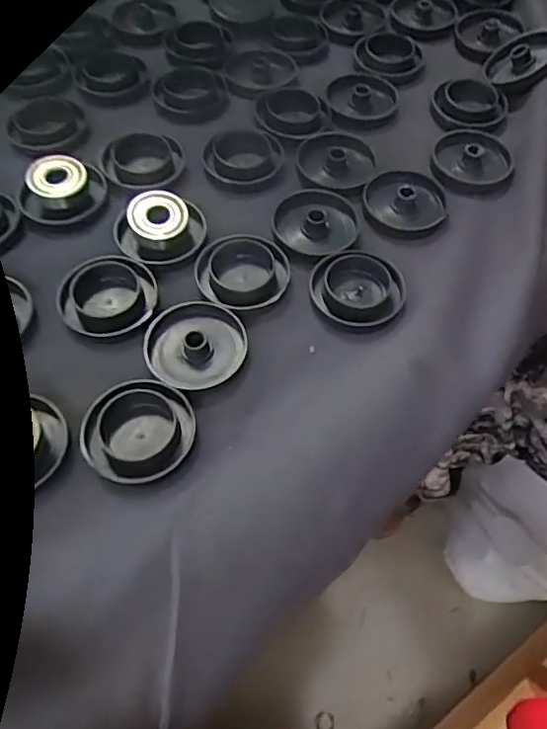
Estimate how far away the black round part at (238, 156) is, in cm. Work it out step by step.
Endpoints: (202, 159), (283, 159)
True size ≈ 3.4 cm
Size in pixels = 283 - 202 = 81 px
Focal length ≈ 560 px
Distance = focal length * true size / size in pixels = 560 * 3.4 / 81 = 23.5 cm
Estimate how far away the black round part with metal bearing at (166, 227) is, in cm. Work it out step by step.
Endpoints: (113, 227), (207, 227)
True size ≈ 3.5 cm
Size in pixels = 207 - 113 = 94 px
Distance = focal length * true size / size in pixels = 560 * 3.5 / 94 = 20.9 cm
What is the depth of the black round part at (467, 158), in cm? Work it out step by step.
Endpoints: (429, 162), (513, 162)
True size ≈ 3.5 cm
Size in pixels = 513 - 429 = 84 px
Distance = focal length * true size / size in pixels = 560 * 3.5 / 84 = 23.3 cm
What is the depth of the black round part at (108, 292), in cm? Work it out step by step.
Endpoints: (57, 297), (159, 297)
True size ≈ 3.6 cm
Size in pixels = 159 - 57 = 102 px
Distance = focal length * true size / size in pixels = 560 * 3.6 / 102 = 19.8 cm
